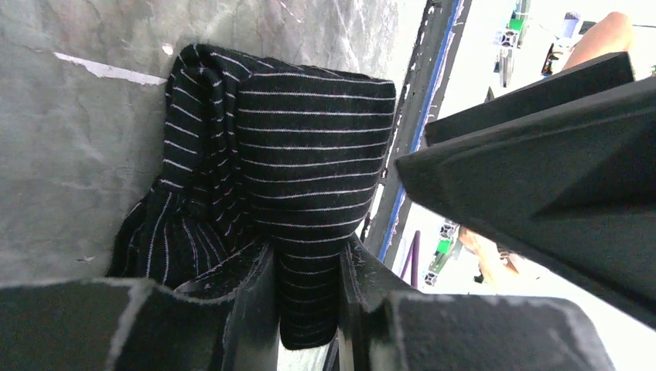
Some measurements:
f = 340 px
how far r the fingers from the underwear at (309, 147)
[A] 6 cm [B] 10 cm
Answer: [A] 6 cm
